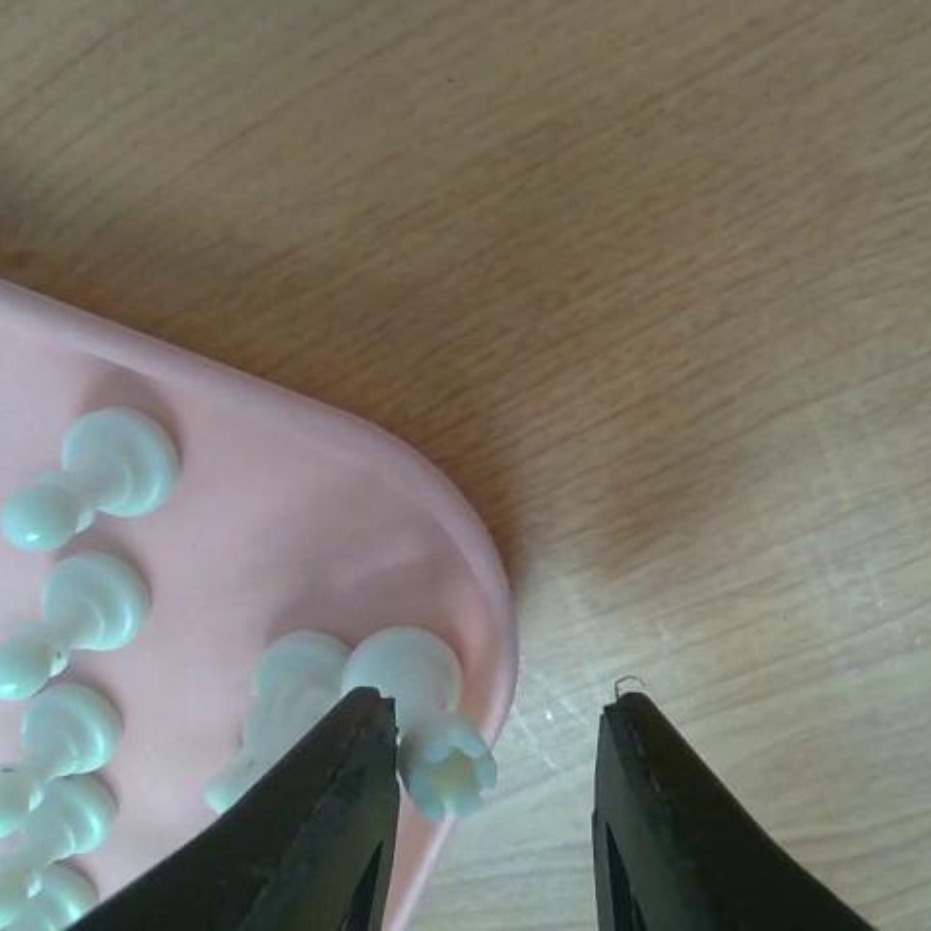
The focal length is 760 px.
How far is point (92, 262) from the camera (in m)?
0.103
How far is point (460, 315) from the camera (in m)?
0.100
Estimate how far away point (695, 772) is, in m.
0.071
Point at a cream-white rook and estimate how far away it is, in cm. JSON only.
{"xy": [449, 767], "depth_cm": 8.7}
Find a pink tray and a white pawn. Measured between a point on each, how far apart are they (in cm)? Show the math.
Pink tray: pixel (303, 518), depth ≈ 11.0 cm
White pawn: pixel (121, 460), depth ≈ 10.2 cm
Offset in the image plane ≈ 2.4 cm
Depth offset = 11.0 - 10.2 = 0.8 cm
Total distance = √(offset in the image plane² + depth offset²) = √(2.4² + 0.8²) = 2.5 cm
